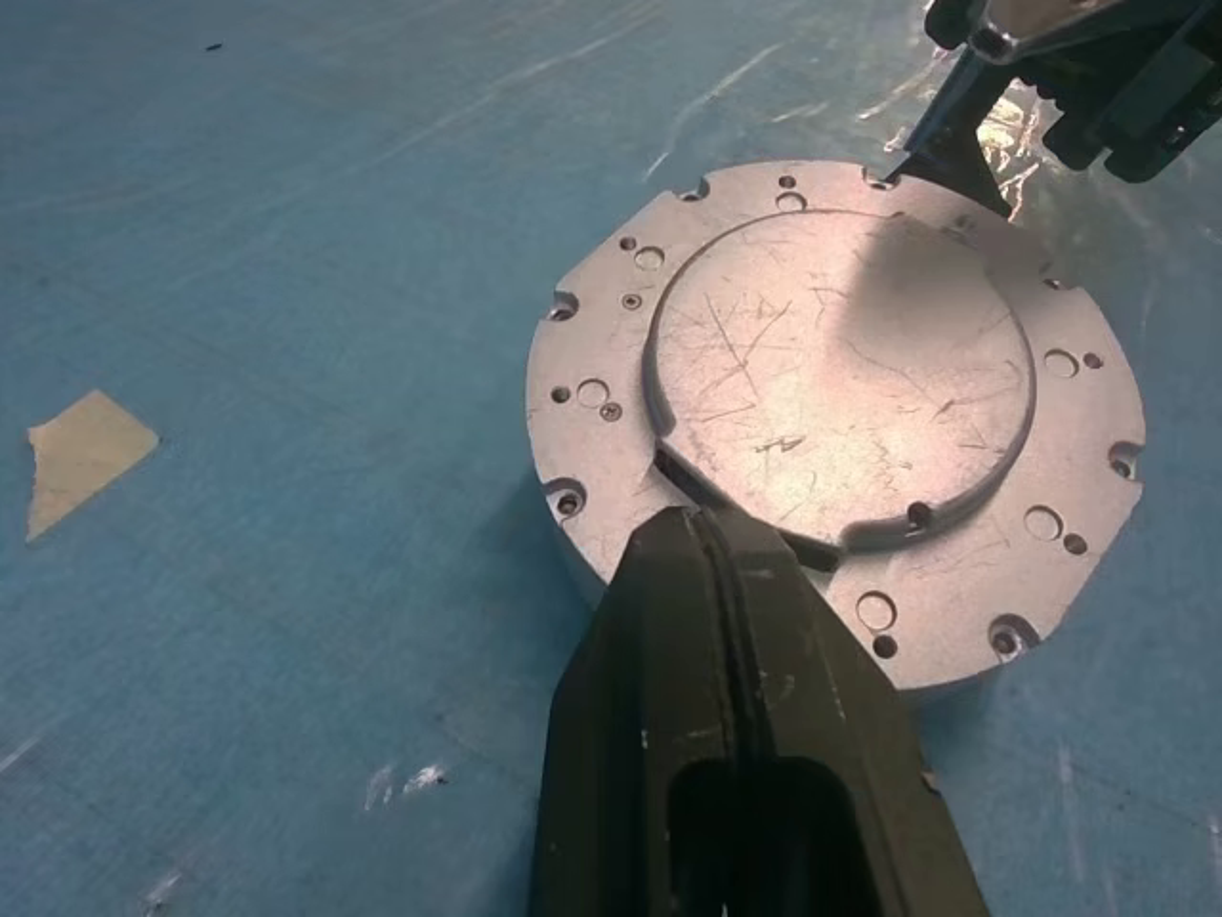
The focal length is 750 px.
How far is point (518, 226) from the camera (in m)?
0.208
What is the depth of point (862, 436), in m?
0.110
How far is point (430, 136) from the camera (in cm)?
23.9
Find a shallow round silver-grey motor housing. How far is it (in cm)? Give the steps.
Position in the image: (837, 352)
Edge pixels: (543, 321), (1134, 503)
Apparent size = √((1134 − 543)² + (503 − 321)²) = 618 px
Real size ≈ 9.6 cm
Distance from the camera = focal length × real size / apparent size = 750 × 9.6 / 618 = 11.7 cm
